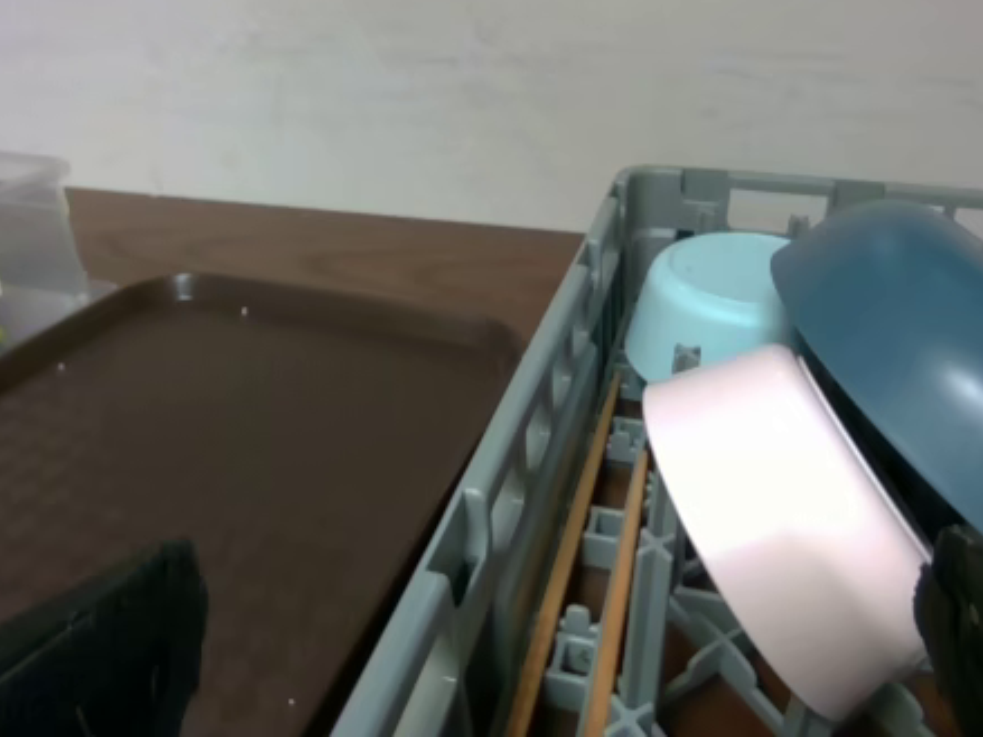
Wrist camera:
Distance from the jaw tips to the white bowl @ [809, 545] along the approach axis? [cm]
7.6
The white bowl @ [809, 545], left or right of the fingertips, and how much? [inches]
right 2.6
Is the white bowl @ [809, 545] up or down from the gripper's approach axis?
down
